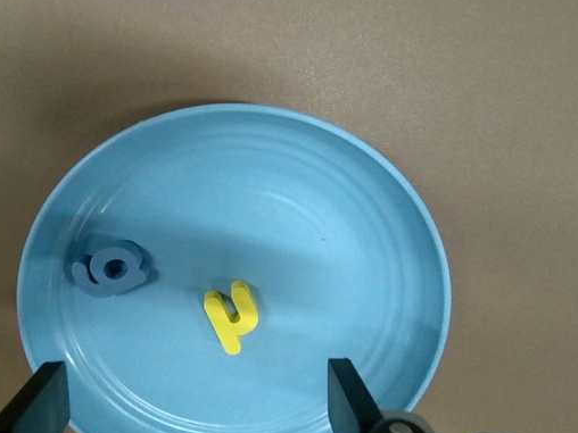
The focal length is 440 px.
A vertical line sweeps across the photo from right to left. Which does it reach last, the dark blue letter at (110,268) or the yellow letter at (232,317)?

the dark blue letter

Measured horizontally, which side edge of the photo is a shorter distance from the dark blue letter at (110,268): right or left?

left

